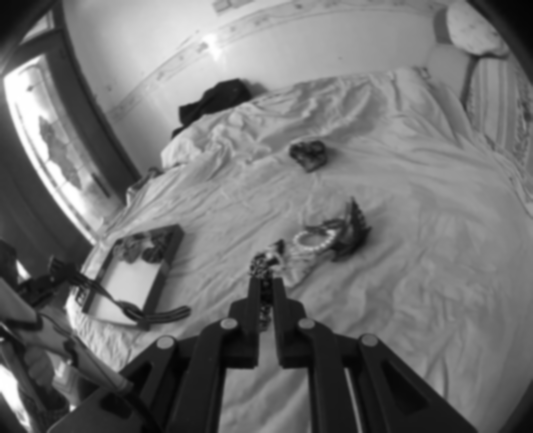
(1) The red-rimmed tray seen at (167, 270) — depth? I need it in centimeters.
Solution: It's 38.5 cm away.
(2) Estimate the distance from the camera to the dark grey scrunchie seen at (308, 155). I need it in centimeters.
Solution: Around 46.1 cm.
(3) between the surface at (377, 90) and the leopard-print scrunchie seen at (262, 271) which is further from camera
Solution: That would be the surface at (377, 90).
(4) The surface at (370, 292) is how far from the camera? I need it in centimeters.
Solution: Roughly 22.5 cm from the viewpoint.
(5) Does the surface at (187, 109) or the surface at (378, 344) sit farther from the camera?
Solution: Farther: the surface at (187, 109)
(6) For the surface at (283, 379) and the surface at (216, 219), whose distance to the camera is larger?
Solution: It's the surface at (216, 219).
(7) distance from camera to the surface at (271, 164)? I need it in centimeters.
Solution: Close to 54.2 cm.
